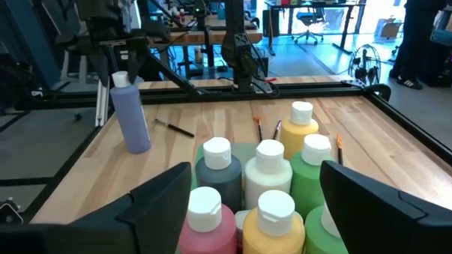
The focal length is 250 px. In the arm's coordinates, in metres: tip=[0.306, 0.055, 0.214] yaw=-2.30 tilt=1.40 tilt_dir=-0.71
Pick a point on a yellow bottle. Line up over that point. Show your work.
Yellow bottle: at (273, 228)
Going straight down, the gripper lands: below the picture
Error right in the picture ≈ 0.010 m
Error up in the picture ≈ 0.031 m
Picture right, in the arm's axes = (cos(yaw), sin(yaw)) = (cos(-2.30), sin(-2.30)) = (-0.666, -0.746)
Picture up, in the arm's axes = (-sin(yaw), cos(yaw)) = (0.746, -0.666)
Move = error right × picture right + error up × picture up = 0.010 × (-0.666, -0.746) + 0.031 × (0.746, -0.666) = (0.016, -0.028) m
Target = tip + move = (0.306, 0.055) + (0.016, -0.028) = (0.322, 0.027) m
Length of the move = √(0.016² + (-0.028)²) = 0.032 m
Lined up to begin with (within 0.02 m)? 0.032 ≥ 0.02, so no
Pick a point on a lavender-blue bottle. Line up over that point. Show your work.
Lavender-blue bottle: at (124, 93)
Going straight down, the gripper lands: below the picture
Error right in the picture ≈ -0.221 m
Error up in the picture ≈ 0.321 m
Picture right, in the arm's axes = (cos(yaw), sin(yaw)) = (cos(-2.30), sin(-2.30)) = (-0.666, -0.746)
Picture up, in the arm's axes = (-sin(yaw), cos(yaw)) = (0.746, -0.666)
Move = error right × picture right + error up × picture up = -0.221 × (-0.666, -0.746) + 0.321 × (0.746, -0.666) = (0.387, -0.049) m
Target = tip + move = (0.306, 0.055) + (0.387, -0.049) = (0.693, 0.006) m
Length of the move = √(0.387² + (-0.049)²) = 0.390 m
Lined up to begin with (within 0.02 m)? 0.390 ≥ 0.02, so no
